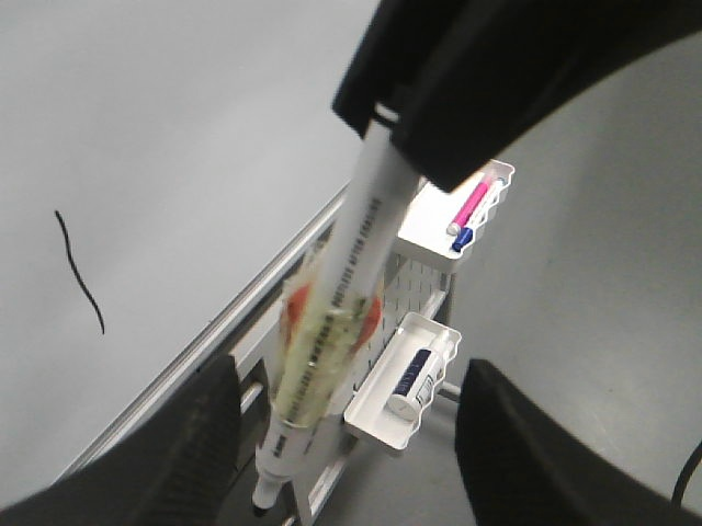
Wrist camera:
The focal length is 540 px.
* **pre-approach gripper alignment for the whiteboard at pixel (173, 126) (centimeters; count right and down as positive):** (-8.3, -3.2)
* **the whiteboard at pixel (173, 126) forward distance from tips along the gripper's pointing direction (centimeters):** 17.0
